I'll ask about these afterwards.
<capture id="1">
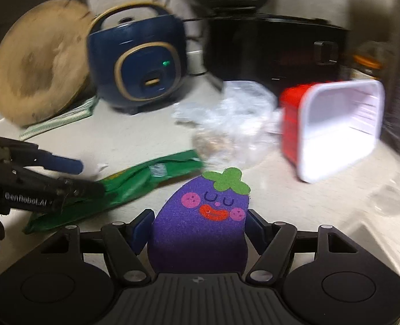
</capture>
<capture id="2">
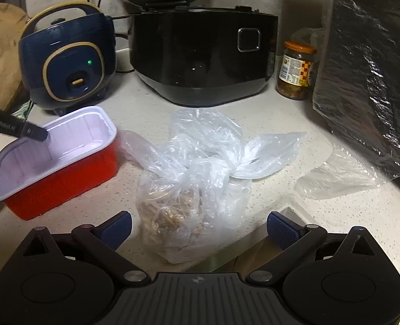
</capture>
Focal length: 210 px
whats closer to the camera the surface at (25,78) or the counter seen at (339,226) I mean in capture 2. the counter seen at (339,226)
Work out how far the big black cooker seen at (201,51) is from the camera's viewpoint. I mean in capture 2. 293 millimetres
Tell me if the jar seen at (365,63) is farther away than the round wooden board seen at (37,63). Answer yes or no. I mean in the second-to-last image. no
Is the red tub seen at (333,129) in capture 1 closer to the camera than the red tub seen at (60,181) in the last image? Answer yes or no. no
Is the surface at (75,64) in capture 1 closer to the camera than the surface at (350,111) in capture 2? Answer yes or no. no
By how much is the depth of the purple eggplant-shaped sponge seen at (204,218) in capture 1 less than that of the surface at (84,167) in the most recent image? 82 millimetres
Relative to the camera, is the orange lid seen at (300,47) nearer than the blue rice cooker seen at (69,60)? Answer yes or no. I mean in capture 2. no
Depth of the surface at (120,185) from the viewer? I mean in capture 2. 238 millimetres
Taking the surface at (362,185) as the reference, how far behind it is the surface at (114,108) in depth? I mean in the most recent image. 149 millimetres
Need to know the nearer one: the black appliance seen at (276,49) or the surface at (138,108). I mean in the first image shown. the black appliance seen at (276,49)
